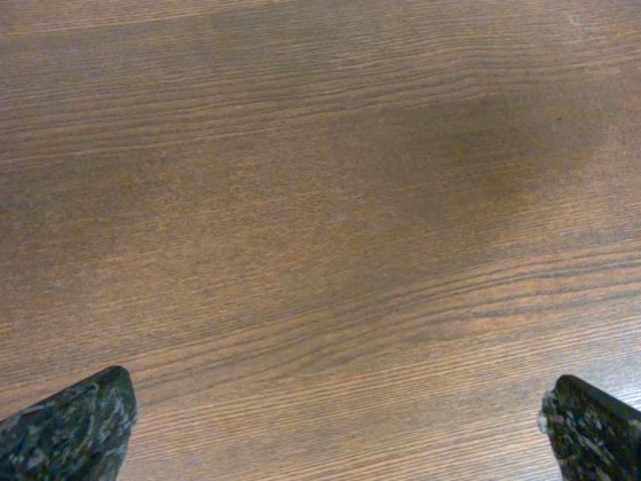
[request] Find the distance between the point at [196, 58] and the camera. Answer in mm.
[reply] The camera is 331 mm from the point at [196, 58].
[request] Need depth of the point at [28, 120] from the camera. Answer in mm.
[reply] I'd say 319 mm.
[request] What's the straight distance from the point at [94, 150] over to the point at [28, 120], in mm?
[reply] Best guess: 53 mm.
[request] How far away does the point at [164, 152] sit from the point where this was shot, in mm?
[reply] 313 mm or so.
[request] Guess how far the point at [426, 152] is from the lens. Answer in mm.
[reply] The depth is 311 mm.
[request] The point at [335, 43] is how far from the camera, in mm?
[reply] Roughly 333 mm.
